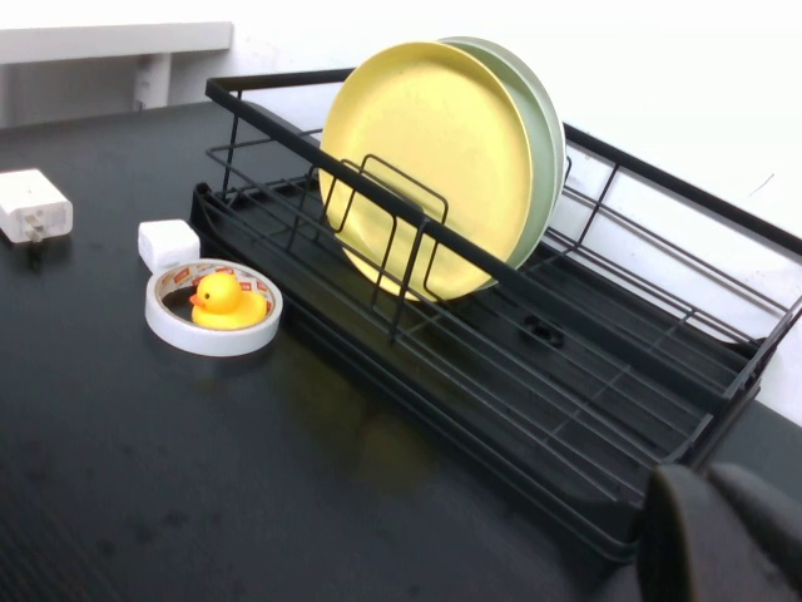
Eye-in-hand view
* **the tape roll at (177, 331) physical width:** 91 mm
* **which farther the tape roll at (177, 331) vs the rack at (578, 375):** the rack
